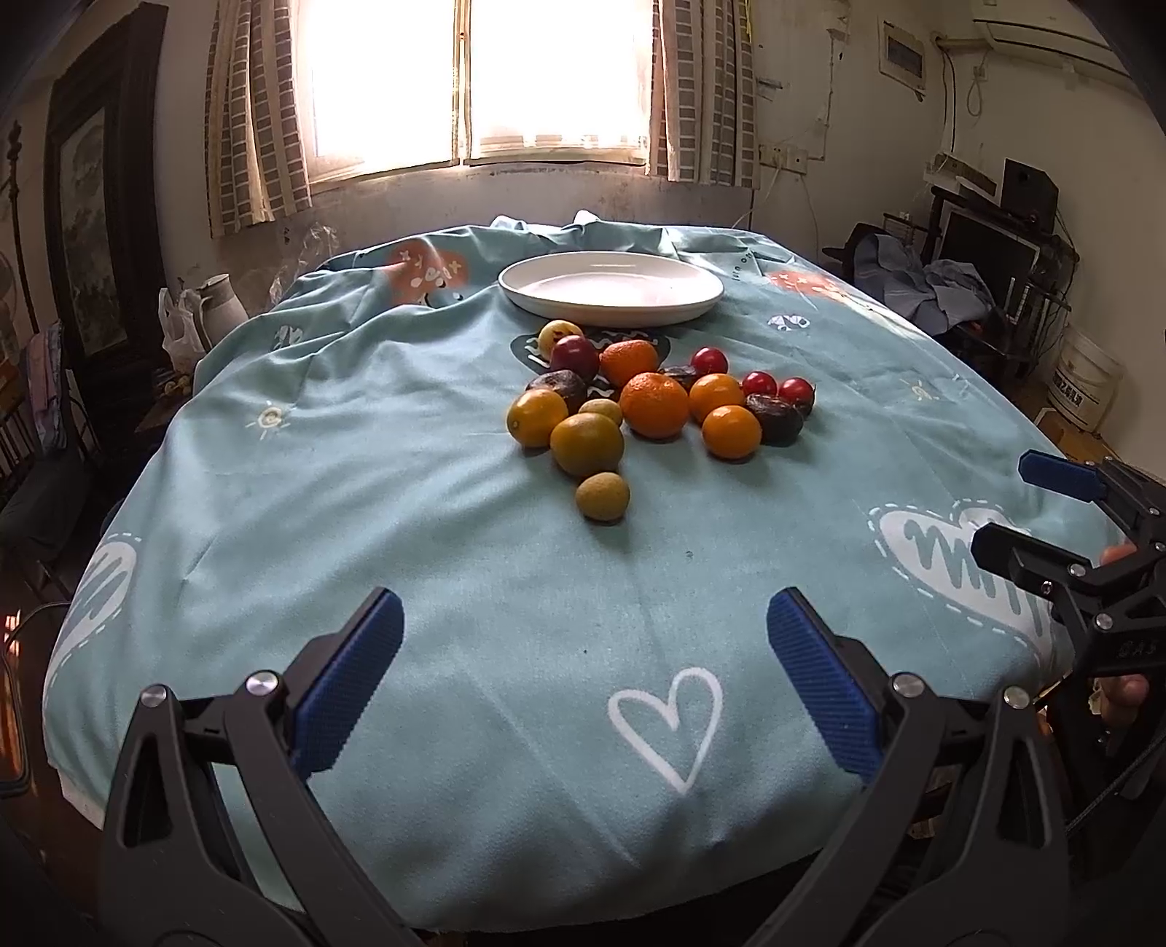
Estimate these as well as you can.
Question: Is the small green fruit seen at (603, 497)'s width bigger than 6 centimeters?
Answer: No.

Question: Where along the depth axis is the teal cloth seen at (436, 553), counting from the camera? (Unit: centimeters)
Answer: Roughly 21.6 centimeters.

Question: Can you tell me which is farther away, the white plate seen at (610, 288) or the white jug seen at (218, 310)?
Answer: The white jug.

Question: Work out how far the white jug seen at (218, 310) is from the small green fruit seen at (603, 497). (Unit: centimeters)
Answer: Roughly 107.1 centimeters.

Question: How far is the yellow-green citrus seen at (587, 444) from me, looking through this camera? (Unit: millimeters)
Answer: Roughly 249 millimeters.

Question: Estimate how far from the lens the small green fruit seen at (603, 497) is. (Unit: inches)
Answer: Roughly 9.1 inches.

